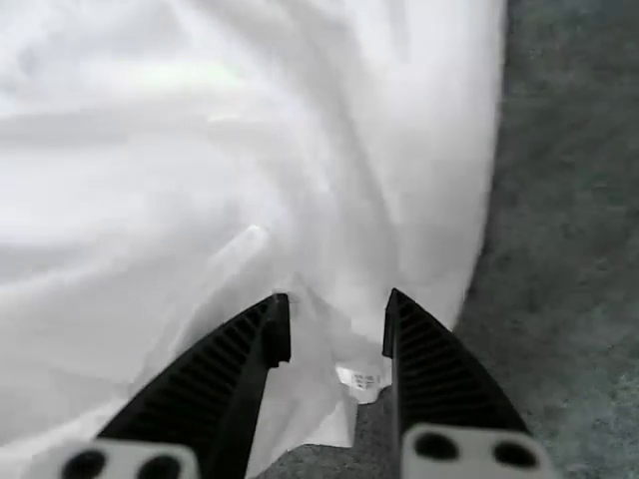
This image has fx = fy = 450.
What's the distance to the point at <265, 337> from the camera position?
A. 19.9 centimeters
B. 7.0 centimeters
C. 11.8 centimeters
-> C
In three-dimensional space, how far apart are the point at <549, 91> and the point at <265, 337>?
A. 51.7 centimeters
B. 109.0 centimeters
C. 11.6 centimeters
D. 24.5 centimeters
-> C
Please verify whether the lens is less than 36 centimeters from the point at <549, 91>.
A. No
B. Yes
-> B
